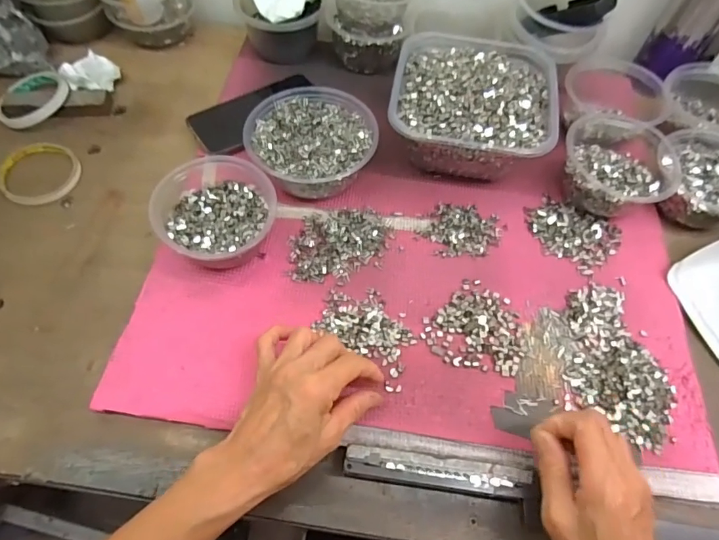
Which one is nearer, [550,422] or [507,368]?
[550,422]

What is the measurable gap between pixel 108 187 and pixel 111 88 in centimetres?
15.7

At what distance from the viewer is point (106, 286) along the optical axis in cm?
45.5

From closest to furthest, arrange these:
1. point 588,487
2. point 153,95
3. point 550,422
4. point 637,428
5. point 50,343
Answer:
point 588,487, point 550,422, point 637,428, point 50,343, point 153,95

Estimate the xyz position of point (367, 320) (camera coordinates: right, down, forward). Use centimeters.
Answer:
(0.8, 4.7, 43.2)

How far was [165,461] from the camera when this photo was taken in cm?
38.1

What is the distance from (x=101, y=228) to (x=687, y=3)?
70.6 cm

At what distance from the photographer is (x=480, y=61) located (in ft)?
1.66

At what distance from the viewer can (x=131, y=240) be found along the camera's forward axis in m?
0.48

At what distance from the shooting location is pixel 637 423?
38.5cm

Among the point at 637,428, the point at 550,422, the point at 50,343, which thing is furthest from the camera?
the point at 50,343

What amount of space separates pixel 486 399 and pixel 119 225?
40.7cm

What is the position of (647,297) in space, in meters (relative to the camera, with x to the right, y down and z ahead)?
(0.286, 0.027, 0.455)

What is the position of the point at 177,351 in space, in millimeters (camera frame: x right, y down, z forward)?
(-163, 73, 414)

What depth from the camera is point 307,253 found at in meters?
0.47

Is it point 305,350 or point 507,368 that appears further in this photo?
point 507,368

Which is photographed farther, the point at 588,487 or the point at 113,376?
the point at 113,376

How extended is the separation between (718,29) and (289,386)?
65.2 cm

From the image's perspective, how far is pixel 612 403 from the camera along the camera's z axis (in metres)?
0.39

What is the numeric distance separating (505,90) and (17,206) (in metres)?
0.53

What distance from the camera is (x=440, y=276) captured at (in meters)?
0.46

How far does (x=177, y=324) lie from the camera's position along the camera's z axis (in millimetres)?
427

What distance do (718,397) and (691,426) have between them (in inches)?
1.91
